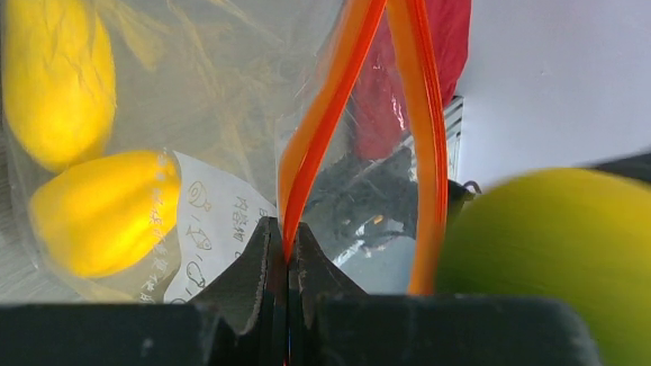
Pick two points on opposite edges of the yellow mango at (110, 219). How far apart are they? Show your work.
Actual span ≈ 6.9 cm
Edge pixels: (94, 160), (124, 268)
Apparent span = √((124 - 94)² + (268 - 160)²) = 112 px
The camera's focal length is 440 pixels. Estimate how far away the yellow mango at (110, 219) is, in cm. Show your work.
Distance = focal length × actual span / apparent span = 440 × 6.9 / 112 = 27.1 cm
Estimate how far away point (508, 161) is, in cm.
83.9
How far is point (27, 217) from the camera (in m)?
0.303
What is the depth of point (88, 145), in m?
0.267
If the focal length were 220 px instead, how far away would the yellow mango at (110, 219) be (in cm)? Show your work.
Distance = focal length × actual span / apparent span = 220 × 6.9 / 112 = 13.6 cm
